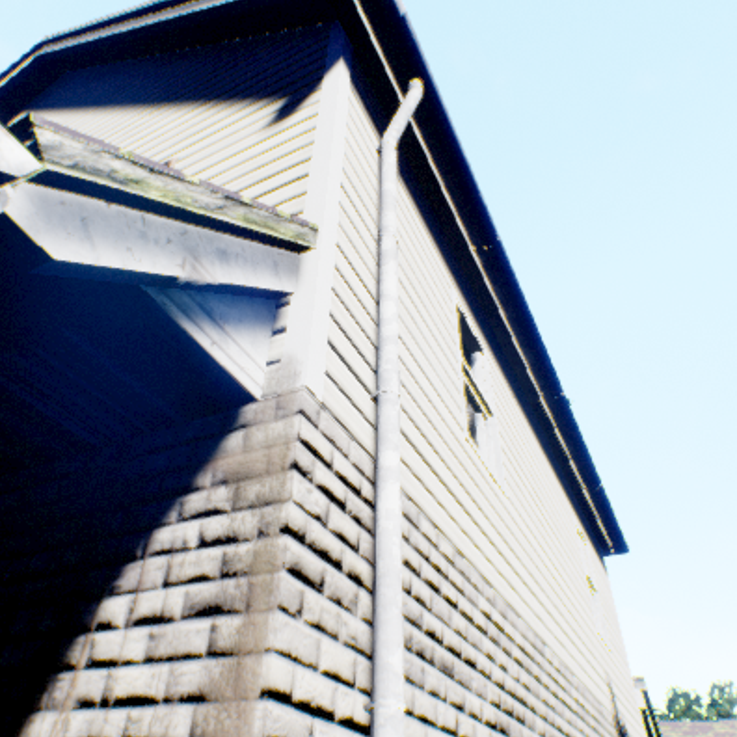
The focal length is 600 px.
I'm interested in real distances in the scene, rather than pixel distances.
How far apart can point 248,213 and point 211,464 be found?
38.5 inches

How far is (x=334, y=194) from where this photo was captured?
3.14 m

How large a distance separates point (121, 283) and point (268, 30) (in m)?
4.24

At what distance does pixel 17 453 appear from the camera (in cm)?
273

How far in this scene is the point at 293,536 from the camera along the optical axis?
1.95 metres

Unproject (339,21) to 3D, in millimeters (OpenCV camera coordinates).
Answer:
(-211, -2512, 4243)

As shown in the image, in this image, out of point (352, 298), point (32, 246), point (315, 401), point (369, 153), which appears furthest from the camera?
point (369, 153)

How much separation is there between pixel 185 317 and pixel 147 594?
0.96 meters

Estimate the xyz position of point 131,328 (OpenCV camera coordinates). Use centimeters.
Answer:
(-83, -14, 204)

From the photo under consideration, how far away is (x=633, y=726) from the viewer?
28.2ft

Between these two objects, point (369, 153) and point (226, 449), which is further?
point (369, 153)

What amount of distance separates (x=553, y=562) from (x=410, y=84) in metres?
4.82

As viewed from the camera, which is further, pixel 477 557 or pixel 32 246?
pixel 477 557

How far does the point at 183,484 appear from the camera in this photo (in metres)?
2.27

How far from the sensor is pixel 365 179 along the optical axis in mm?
3816

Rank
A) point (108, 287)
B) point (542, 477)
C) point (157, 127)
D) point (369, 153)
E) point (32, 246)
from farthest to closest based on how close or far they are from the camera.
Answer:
point (542, 477), point (157, 127), point (369, 153), point (108, 287), point (32, 246)

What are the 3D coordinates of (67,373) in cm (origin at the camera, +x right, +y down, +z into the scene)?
(-116, 2, 225)

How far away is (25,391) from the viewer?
2347 mm

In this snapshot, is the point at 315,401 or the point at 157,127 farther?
the point at 157,127

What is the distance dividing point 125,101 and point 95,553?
545cm

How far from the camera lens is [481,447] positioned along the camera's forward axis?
214 inches

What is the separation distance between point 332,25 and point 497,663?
181 inches

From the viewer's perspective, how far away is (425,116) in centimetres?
480
